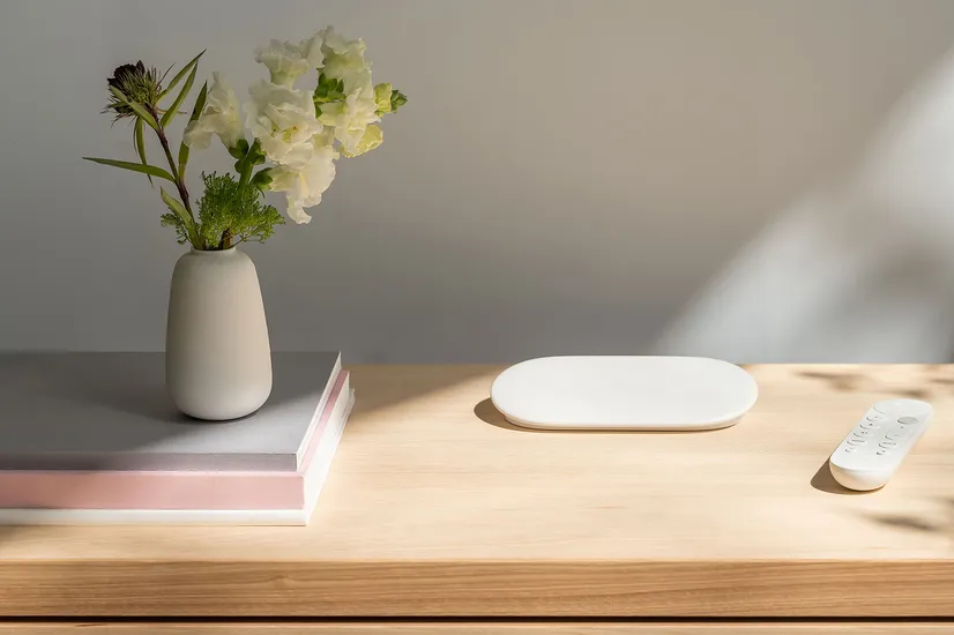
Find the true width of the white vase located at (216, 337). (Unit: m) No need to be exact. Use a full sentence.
From the image, the width of the white vase located at (216, 337) is estimated at 0.06 meters.
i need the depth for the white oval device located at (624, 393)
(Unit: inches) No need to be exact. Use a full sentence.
The depth of the white oval device located at (624, 393) is 42 inches.
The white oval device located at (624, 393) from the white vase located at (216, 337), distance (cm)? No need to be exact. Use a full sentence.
The real-world distance between the white oval device located at (624, 393) and the white vase located at (216, 337) is approximately 26 centimeters.
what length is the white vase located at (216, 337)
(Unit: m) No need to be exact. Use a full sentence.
The longest visible dimension of the white vase located at (216, 337) is 0.09 meters.
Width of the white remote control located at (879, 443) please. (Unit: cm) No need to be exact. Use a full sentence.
The white remote control located at (879, 443) is roughly 3 centimeters across.
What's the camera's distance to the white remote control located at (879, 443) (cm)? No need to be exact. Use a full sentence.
The white remote control located at (879, 443) is at a depth of 98 centimeters.
